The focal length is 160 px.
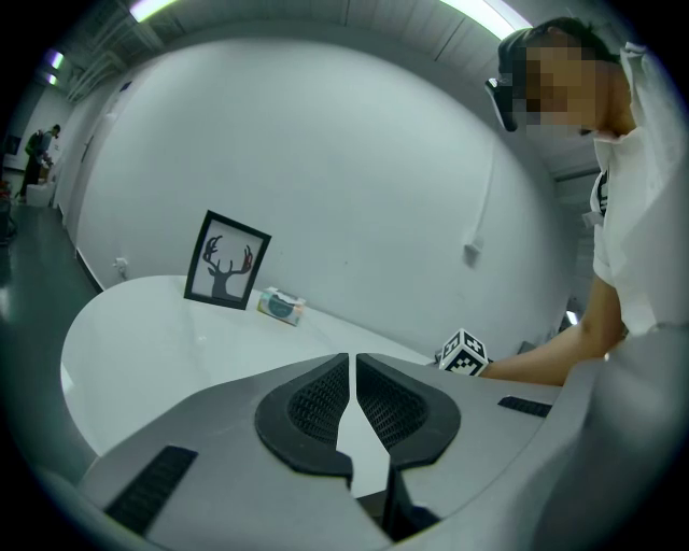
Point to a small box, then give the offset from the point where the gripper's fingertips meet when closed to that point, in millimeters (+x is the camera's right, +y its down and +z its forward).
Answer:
(282, 306), offset (-184, 30, 301)

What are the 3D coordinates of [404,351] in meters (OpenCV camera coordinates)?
(0.224, 0.311, 0.604)

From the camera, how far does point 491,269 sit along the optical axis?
0.734 meters

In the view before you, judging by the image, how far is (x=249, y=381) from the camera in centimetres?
6.4

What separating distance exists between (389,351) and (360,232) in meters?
0.457

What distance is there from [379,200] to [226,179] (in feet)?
2.109

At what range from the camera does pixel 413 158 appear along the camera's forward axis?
60.8 centimetres

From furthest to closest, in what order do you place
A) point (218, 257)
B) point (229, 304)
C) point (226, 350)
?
point (229, 304)
point (218, 257)
point (226, 350)

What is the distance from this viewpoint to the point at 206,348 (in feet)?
0.674

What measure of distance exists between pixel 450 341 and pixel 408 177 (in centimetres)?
64.9

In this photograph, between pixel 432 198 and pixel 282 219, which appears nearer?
pixel 282 219

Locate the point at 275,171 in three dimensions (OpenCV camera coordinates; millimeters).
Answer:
(-291, -408, 549)

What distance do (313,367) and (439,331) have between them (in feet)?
2.738

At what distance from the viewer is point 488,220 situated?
0.696m

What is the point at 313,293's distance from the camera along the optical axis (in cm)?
62.5

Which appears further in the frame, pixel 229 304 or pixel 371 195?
pixel 371 195

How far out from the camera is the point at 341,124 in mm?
552

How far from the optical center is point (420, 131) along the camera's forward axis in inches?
23.39
